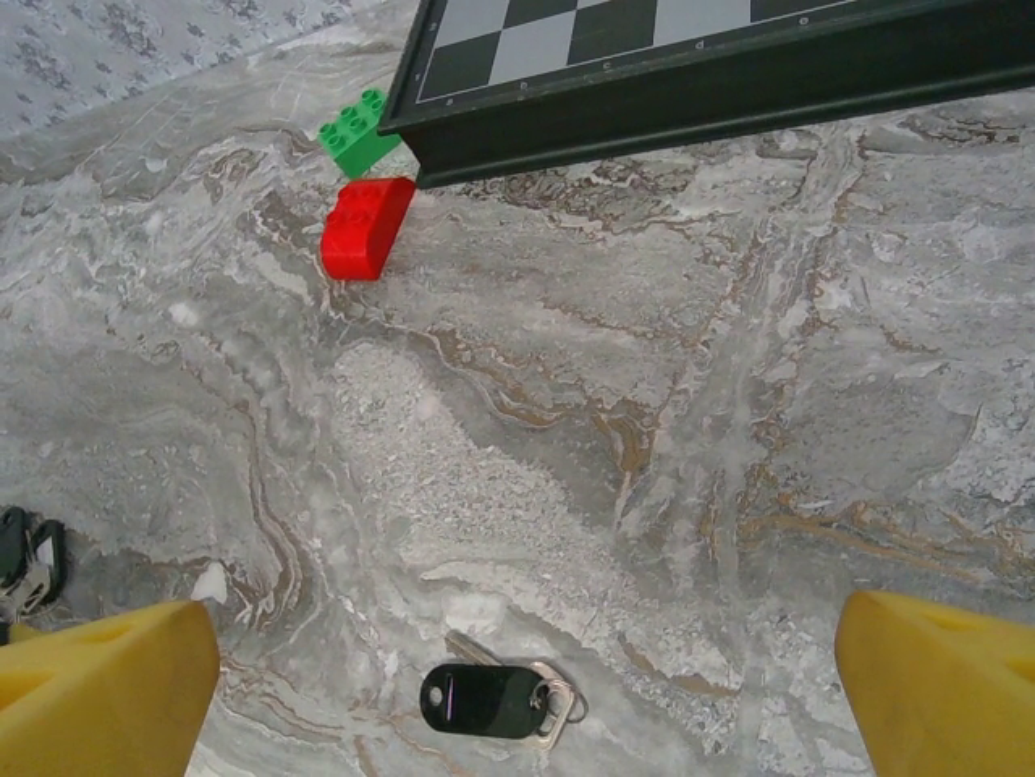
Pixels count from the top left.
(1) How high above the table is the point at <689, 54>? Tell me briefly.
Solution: Its height is 4.1 centimetres.
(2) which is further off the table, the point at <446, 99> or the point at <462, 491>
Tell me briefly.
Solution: The point at <446, 99> is higher.
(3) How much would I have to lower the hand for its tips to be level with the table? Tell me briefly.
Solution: The drop is 12.8 centimetres.
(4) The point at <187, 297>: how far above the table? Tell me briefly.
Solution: It's 0.0 centimetres up.
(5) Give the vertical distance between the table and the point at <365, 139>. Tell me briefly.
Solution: It's 1.5 centimetres up.
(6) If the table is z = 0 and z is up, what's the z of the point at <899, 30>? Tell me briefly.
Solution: Its height is 3.3 centimetres.
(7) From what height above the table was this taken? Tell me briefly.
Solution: The camera is at 22.1 centimetres.
